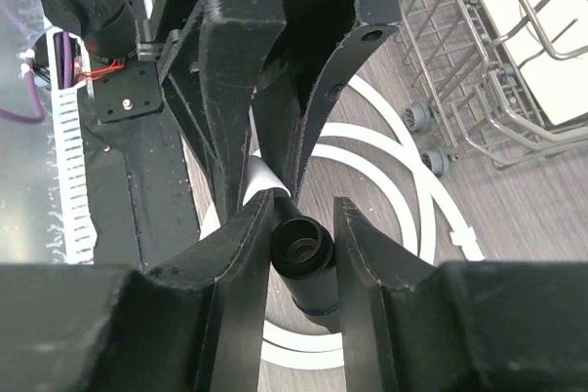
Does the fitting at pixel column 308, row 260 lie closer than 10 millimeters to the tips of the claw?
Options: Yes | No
No
